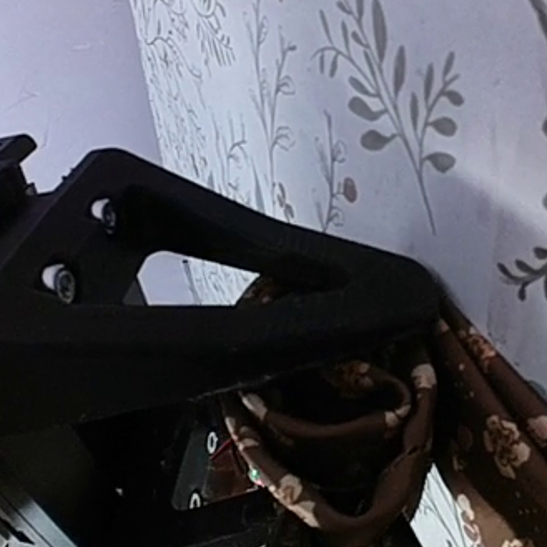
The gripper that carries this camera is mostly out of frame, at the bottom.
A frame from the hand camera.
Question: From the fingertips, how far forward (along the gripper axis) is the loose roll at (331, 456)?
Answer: 0.008 m

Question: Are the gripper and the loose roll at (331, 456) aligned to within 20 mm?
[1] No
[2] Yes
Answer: 2

